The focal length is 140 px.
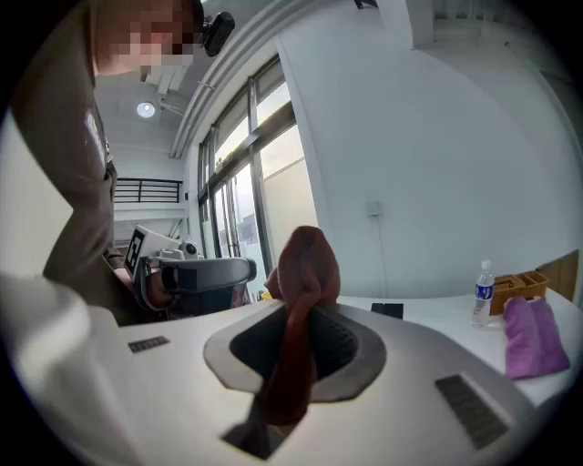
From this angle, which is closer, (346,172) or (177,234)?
(346,172)

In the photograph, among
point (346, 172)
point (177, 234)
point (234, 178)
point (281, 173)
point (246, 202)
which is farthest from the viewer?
point (177, 234)

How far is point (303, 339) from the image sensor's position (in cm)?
8.7

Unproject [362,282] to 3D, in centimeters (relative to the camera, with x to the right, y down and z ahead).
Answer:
(41.5, 31.7, 77.2)

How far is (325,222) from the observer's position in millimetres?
885

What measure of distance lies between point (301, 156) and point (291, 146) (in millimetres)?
225

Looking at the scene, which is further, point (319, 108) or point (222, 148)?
point (222, 148)

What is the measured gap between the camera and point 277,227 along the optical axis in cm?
161.6

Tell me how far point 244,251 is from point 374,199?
1851 millimetres

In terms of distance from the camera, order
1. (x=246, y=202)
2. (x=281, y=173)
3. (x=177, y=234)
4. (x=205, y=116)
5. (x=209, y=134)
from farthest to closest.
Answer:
(x=177, y=234), (x=209, y=134), (x=205, y=116), (x=246, y=202), (x=281, y=173)

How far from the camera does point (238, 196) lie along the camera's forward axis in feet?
6.791

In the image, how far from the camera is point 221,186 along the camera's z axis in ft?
7.845

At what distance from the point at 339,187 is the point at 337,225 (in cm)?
24.1

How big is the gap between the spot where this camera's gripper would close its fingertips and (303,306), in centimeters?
2.0

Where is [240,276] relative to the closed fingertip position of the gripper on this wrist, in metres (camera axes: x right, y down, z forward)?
(-0.044, -0.010, 0.016)

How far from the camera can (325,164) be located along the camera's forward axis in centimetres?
88.0

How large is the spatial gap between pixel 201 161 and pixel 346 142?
13.824 ft

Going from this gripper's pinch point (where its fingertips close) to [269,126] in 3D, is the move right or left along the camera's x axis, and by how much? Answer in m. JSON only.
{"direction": "left", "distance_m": 0.317}

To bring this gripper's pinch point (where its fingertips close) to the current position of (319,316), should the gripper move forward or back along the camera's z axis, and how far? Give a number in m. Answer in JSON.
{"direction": "back", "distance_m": 0.022}

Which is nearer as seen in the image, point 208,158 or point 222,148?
point 222,148

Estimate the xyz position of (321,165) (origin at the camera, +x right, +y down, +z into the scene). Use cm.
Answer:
(18.4, -46.6, 90.2)

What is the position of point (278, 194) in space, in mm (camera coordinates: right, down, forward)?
(-196, -438, 1583)

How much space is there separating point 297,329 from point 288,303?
20 millimetres

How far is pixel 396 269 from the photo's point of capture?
0.651 m

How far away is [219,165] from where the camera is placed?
2300 millimetres

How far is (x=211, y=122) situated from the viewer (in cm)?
275.6

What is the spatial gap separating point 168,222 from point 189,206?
1.366m
